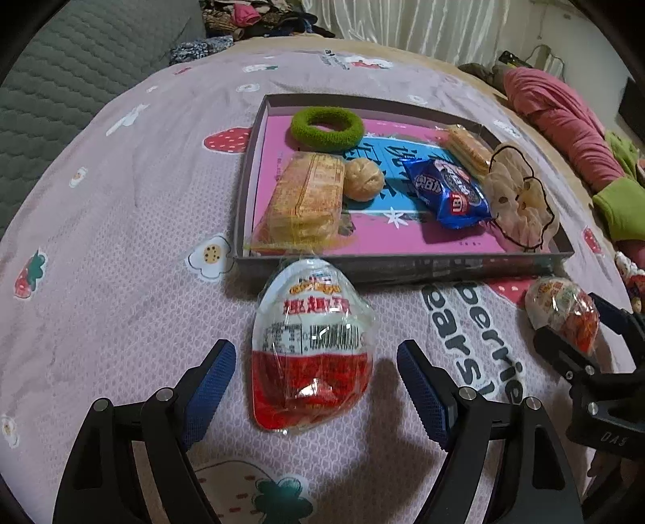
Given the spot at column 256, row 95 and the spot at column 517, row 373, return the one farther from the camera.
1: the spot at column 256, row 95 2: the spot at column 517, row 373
1
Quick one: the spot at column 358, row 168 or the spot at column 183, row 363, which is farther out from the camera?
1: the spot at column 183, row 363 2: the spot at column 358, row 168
2
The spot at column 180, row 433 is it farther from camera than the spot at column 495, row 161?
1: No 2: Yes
1
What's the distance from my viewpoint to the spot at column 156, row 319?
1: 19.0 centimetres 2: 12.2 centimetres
2
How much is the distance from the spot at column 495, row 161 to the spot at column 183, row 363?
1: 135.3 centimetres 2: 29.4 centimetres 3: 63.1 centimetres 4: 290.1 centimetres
2
